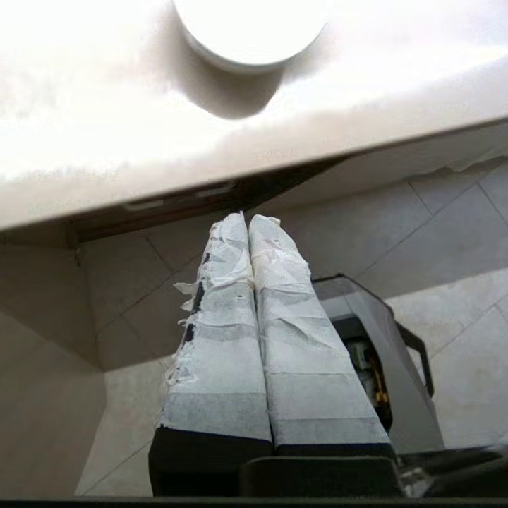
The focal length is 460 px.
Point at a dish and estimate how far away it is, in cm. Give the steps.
Location: (250, 28)
Edge pixels: (185, 37), (317, 37)
Apparent size = 317 - 185 = 132 px
Physical size ≈ 9.4 cm
Depth = focal length · physical size / apparent size = 460 · 9.4 / 132 = 32.8 cm
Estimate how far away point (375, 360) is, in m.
1.110
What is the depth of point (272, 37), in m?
0.324
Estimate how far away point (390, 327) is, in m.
1.109
